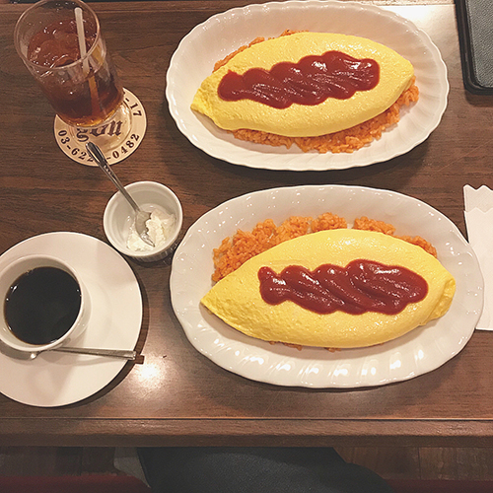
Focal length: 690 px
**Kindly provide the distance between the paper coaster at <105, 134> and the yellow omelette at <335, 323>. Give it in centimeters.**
I'd say 28.7 centimeters.

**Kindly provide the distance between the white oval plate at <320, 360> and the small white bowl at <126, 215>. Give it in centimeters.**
I'd say 21.5 centimeters.

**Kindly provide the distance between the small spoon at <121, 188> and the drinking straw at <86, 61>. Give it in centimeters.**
I'd say 11.1 centimeters.

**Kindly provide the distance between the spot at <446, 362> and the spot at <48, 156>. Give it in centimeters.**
I'd say 41.0 centimeters.

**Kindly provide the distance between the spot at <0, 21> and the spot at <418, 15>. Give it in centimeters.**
I'd say 42.9 centimeters.

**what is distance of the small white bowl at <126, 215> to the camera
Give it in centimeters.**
Close to 62.3 centimeters.

